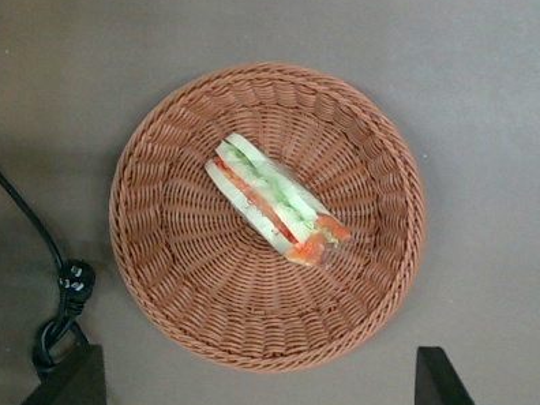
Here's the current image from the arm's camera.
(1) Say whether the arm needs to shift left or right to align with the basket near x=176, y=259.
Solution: left
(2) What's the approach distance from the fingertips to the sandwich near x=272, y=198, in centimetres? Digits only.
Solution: 29.3
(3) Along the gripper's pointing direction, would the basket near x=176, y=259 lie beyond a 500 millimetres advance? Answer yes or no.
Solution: no
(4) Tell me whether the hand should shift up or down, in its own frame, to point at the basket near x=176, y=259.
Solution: down
